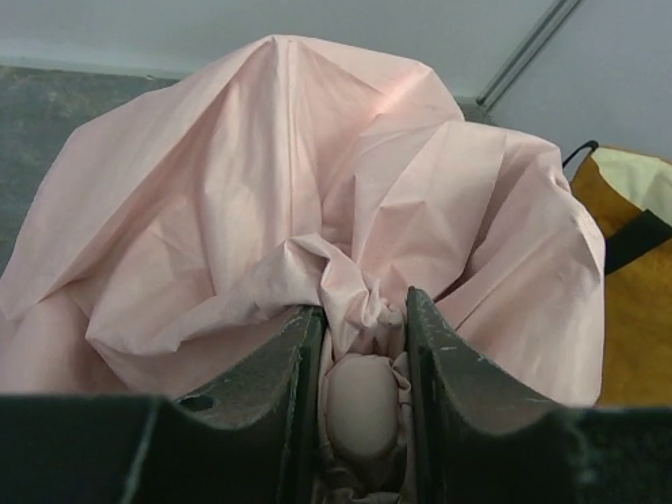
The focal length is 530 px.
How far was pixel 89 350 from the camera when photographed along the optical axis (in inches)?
7.92

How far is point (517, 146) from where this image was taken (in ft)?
0.722

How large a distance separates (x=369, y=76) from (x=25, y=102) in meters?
0.447

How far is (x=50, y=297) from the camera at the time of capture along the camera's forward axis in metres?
0.211

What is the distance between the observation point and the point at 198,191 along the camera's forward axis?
223mm

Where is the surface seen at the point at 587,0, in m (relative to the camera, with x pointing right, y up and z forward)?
(0.404, 0.405, 0.806)

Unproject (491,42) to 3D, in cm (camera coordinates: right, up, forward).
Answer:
(26.0, 35.1, 85.7)

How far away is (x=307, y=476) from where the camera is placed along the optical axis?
96mm

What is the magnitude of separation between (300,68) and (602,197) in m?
0.360

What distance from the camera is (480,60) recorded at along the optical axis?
886 millimetres

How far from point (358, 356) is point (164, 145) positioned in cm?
13.3

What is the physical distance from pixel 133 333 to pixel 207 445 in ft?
0.524

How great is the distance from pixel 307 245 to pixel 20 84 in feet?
1.744

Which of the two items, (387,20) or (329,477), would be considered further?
(387,20)

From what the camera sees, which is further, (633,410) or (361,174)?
(361,174)

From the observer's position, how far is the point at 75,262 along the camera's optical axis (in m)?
0.209

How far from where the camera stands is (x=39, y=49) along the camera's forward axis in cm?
58.2

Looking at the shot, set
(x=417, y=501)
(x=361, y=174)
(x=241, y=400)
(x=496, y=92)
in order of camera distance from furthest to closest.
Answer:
(x=496, y=92)
(x=361, y=174)
(x=417, y=501)
(x=241, y=400)

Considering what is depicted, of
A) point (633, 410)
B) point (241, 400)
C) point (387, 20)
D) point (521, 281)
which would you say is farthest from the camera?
point (387, 20)

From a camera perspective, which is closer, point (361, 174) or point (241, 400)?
point (241, 400)

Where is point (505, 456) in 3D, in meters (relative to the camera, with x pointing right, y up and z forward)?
(0.014, -0.017, 0.044)

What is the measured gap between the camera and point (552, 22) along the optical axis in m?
0.845

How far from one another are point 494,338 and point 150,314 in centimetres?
12.4
